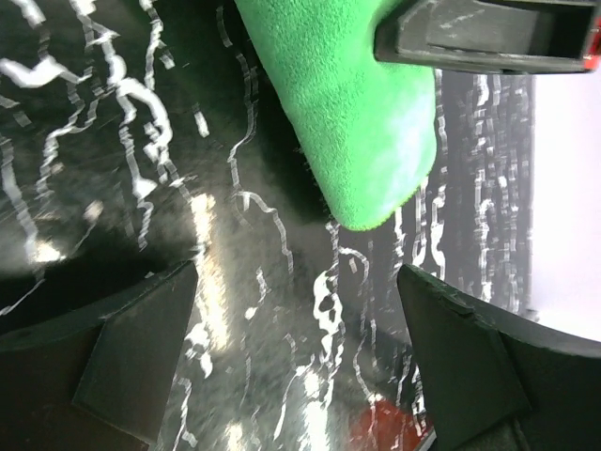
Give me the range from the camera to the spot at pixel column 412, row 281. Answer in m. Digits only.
0.137

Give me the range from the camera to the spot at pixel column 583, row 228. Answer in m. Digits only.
0.643

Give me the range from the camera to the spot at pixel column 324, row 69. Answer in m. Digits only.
0.146

